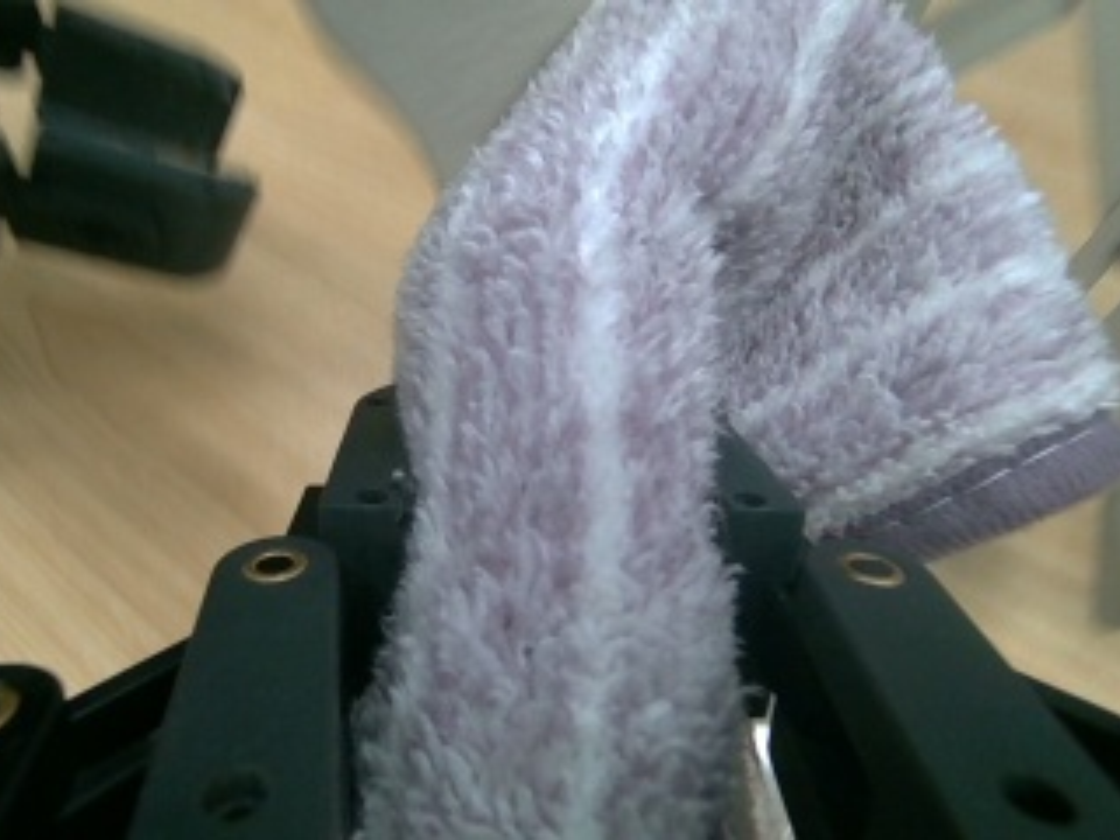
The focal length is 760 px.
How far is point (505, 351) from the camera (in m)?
0.079
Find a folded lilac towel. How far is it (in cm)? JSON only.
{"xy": [701, 351], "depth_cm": 8.4}
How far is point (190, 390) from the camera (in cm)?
18.5
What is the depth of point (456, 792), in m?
0.062
